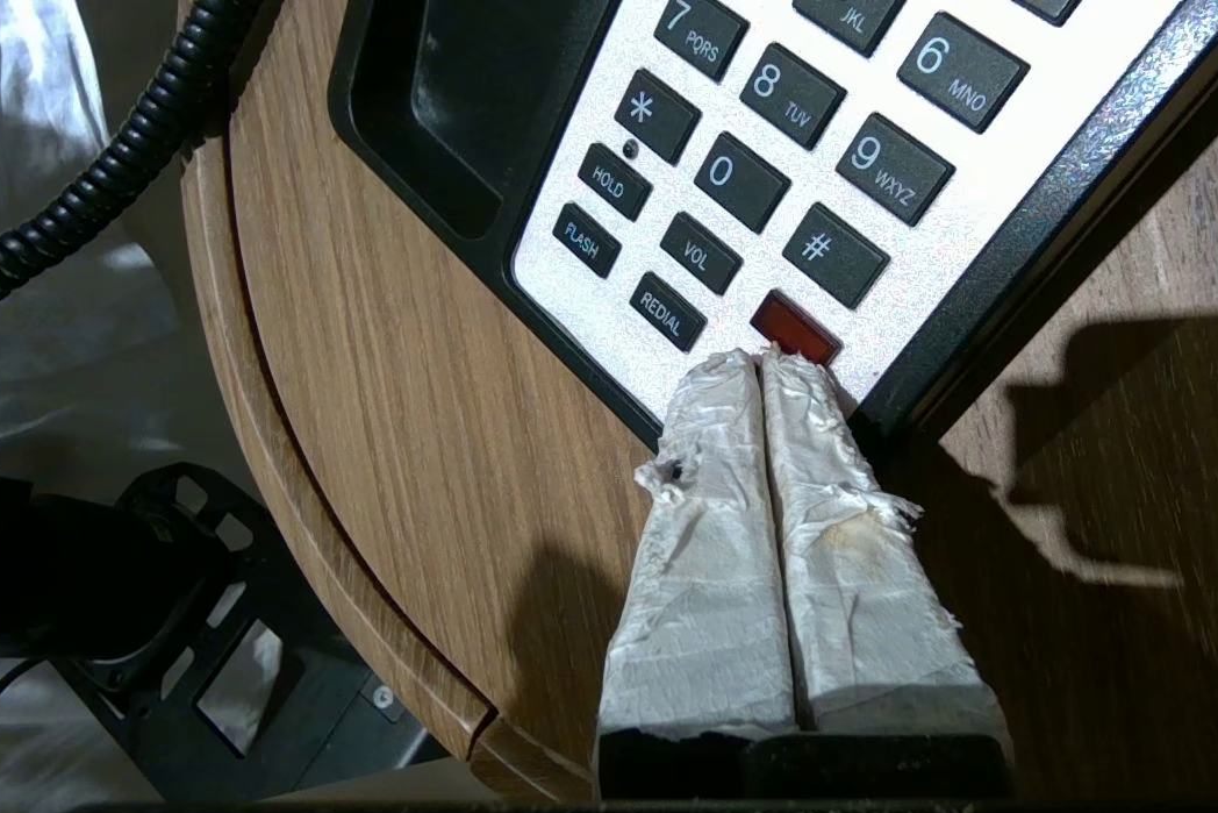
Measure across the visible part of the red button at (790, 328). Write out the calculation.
Physical span ≈ 1.5 cm
Edges: (760, 304), (829, 360)
Span in pixels = sqrt((829 - 760)^2 + (360 - 304)^2) = 89 px
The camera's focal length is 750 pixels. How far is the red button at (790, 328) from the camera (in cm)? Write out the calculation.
Depth = focal length * physical span / span in pixels = 750 * 1.5 / 89 = 12.6 cm
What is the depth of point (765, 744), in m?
0.066
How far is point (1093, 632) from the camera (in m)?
0.139
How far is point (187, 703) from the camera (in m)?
0.445
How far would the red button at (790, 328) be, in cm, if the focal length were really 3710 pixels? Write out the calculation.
Depth = focal length * physical span / span in pixels = 3710 * 1.5 / 89 = 62.5 cm
